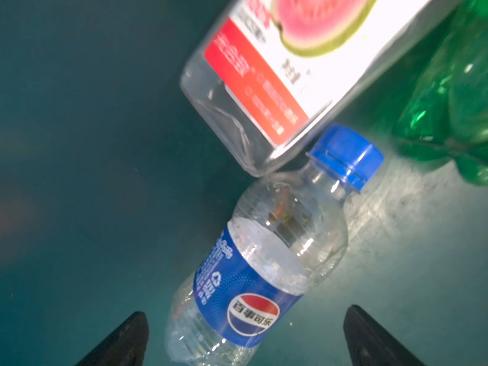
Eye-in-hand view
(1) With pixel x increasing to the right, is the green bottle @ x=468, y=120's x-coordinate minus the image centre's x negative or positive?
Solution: Positive.
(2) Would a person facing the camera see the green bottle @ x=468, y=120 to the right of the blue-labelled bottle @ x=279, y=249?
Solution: No.
